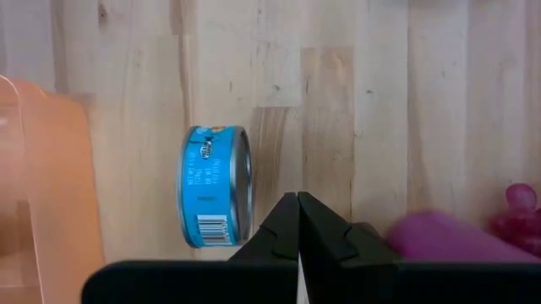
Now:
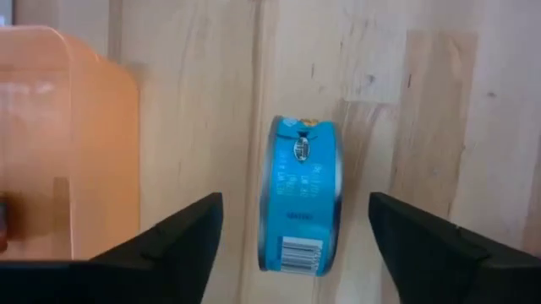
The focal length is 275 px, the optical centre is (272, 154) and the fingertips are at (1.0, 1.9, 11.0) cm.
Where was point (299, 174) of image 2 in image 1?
[203, 168]
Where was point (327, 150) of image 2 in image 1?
[225, 148]
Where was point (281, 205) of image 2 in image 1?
[192, 192]
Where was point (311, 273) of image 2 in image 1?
[228, 243]
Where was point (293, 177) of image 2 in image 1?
[200, 171]
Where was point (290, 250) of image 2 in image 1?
[204, 225]
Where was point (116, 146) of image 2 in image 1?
[69, 165]
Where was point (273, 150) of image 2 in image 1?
[184, 153]
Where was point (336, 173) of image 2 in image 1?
[231, 164]
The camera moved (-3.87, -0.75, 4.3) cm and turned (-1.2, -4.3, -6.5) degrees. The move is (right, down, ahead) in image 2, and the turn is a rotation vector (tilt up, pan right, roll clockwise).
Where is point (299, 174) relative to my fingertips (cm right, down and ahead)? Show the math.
In image 1: (203, 168)
Lens distortion: small
Corrected for the turn = (203, 168) rotated by (1.2, 4.3, 6.5) degrees = (224, 155)
Parallax in x = 224 − 299 = -75 px
Pixels from centre = 224 − 272 = -48 px
Depth = (focal length × move right − pixels from centre × move ahead) ÷ parallax = (275 × (-3.87) − (-48) × 4.3) ÷ (-75) = (-1064.25 − (-206.4)) ÷ (-75) = -857.85 ÷ (-75) = 11.4 cm
Right of the camera = (x − centre x) × depth ÷ focal length = (299 − 272) × 11.4 ÷ 275 = 1.1 cm
Down from the camera = (y − centre y) × depth ÷ focal length = (174 − 154) × 11.4 ÷ 275 = 0.8 cm
From the fingertips = (right, down, depth) − fingertips = (1.1, 0.8, 11.4) − (1.0, 1.9, 11.0) = (0.1, -1.1, 0.4) cm
Is that point where the fingertips would close? maybe
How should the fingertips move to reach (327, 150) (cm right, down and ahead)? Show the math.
In image 1: (225, 148)
Lens distortion: small
Corrected for the turn = (225, 148) rotated by (1.2, 4.3, 6.5) degrees = (247, 138)
Parallax in x = 247 − 327 = -80 px
Pixels from centre = 247 − 272 = -25 px
Depth = (focal length × move right − pixels from centre × move ahead) ÷ parallax = (275 × (-3.87) − (-25) × 4.3) ÷ (-80) = (-1064.25 − (-107.5)) ÷ (-80) = -956.75 ÷ (-80) = 12.0 cm
Right of the camera = (x − centre x) × depth ÷ focal length = (327 − 272) × 12.0 ÷ 275 = 2.4 cm
Down from the camera = (y − centre y) × depth ÷ focal length = (150 − 154) × 12.0 ÷ 275 = -0.2 cm
From the fingertips = (right, down, depth) − fingertips = (2.4, -0.2, 12.0) − (1.0, 1.9, 11.0) = (1.4, -2.1, 1.0) cm
Is that point where the fingertips would close? no
